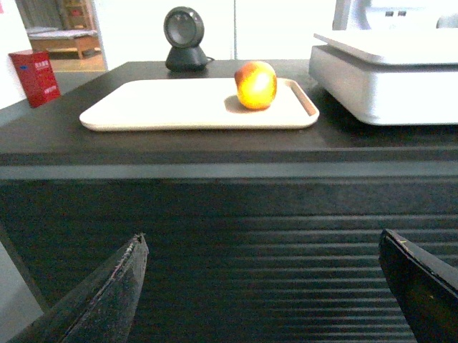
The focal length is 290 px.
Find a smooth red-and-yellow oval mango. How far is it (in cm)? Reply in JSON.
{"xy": [255, 85], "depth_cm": 39.0}
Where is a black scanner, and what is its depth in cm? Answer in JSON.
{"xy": [185, 39], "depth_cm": 66.1}
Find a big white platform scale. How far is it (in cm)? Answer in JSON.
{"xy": [386, 75], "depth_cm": 29.3}
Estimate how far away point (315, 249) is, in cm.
36.7
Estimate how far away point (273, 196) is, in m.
0.332
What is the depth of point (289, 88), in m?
0.510
